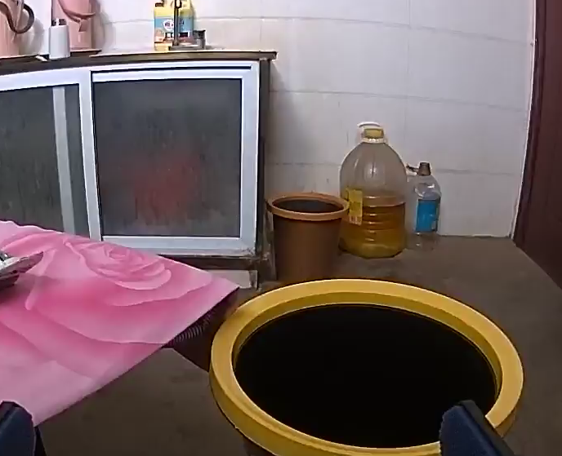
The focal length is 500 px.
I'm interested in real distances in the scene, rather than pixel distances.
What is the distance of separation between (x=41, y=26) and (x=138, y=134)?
83.3 centimetres

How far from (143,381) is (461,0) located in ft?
6.098

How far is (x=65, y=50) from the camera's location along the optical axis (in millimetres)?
1416

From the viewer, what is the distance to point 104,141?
1.428 meters

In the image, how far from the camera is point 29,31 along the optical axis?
1.743m

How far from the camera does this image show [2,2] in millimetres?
1556

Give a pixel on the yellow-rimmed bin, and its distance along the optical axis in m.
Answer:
(363, 377), 0.544 m

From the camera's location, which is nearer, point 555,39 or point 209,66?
point 209,66

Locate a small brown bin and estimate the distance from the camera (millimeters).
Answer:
(305,230), 1575 millimeters

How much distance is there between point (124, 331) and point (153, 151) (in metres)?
1.178

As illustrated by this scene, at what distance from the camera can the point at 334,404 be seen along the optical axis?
547 mm

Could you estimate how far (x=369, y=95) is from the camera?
77.72 inches

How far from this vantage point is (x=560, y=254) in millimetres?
1745

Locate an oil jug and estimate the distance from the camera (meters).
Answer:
(372, 197), 1.866 meters

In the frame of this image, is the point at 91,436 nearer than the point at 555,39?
Yes

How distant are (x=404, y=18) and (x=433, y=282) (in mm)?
1052

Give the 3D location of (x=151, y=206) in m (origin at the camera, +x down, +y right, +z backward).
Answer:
(-0.068, -0.399, -1.518)

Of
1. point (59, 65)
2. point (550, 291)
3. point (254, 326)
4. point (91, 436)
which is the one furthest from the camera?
point (550, 291)

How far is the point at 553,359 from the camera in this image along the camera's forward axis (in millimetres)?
1253

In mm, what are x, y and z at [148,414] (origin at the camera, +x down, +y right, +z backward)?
(402, -283, -1003)
